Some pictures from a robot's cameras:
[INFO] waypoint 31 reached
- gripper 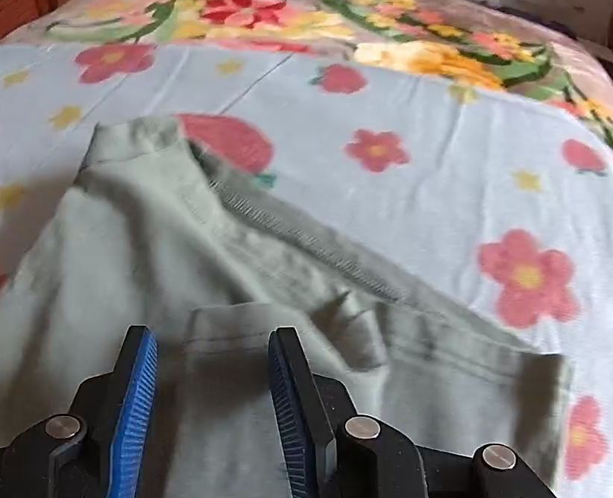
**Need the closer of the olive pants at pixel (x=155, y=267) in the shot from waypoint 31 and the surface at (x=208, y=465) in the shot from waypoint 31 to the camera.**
the surface at (x=208, y=465) in the shot from waypoint 31

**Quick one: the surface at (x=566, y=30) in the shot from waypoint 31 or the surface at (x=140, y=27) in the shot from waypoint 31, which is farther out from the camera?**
the surface at (x=566, y=30) in the shot from waypoint 31

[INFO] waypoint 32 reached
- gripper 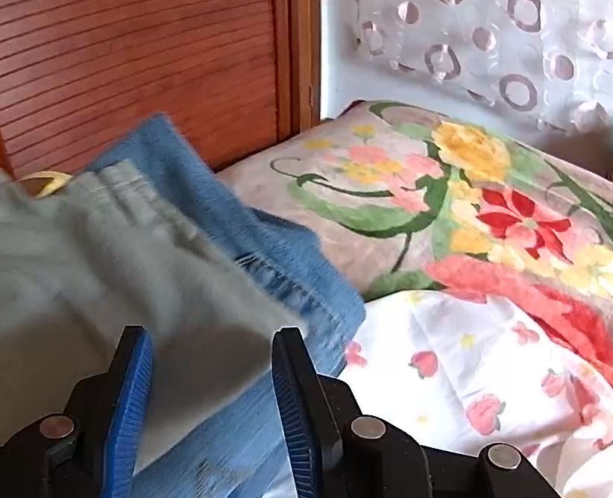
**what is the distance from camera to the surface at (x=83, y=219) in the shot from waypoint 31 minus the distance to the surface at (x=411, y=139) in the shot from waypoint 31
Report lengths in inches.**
around -2.8 inches

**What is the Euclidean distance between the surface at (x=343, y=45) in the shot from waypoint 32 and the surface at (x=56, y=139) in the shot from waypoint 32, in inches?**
around 59.6 inches

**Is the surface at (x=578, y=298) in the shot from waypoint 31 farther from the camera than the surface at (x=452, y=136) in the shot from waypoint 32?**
no

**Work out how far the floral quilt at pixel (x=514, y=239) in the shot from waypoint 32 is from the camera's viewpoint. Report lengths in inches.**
around 29.5 inches

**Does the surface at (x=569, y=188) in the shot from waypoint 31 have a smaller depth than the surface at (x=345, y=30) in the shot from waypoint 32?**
yes

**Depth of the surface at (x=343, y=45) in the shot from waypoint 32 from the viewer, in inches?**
around 74.4 inches

